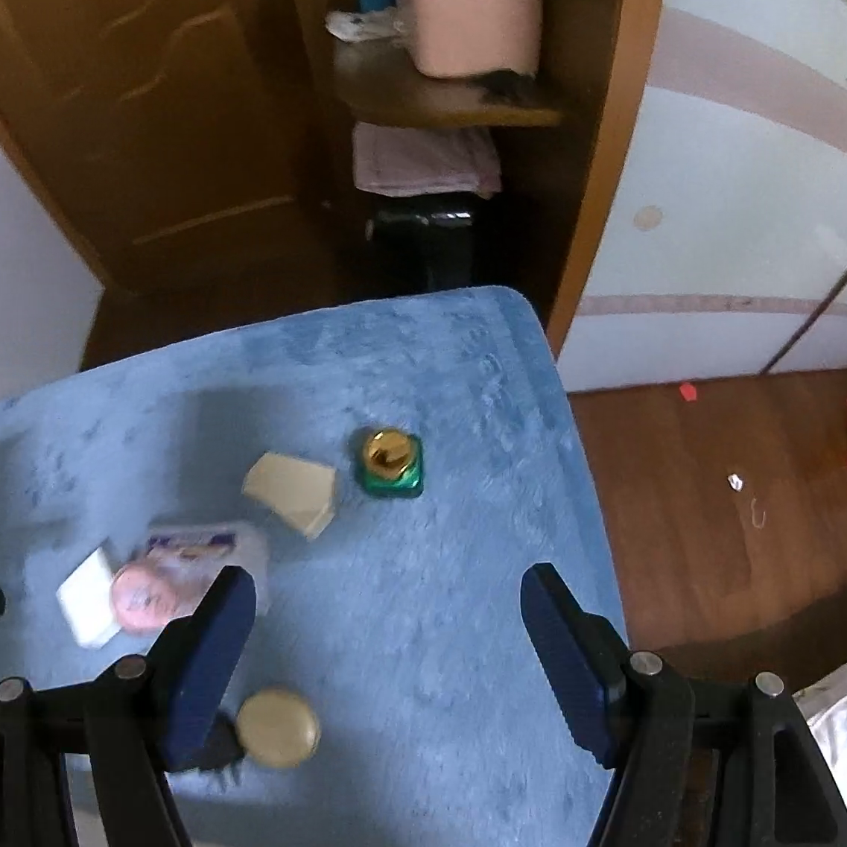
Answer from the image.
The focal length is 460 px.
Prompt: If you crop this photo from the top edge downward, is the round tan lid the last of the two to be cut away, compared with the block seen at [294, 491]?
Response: yes

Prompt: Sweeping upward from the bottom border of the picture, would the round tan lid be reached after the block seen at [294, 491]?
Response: no

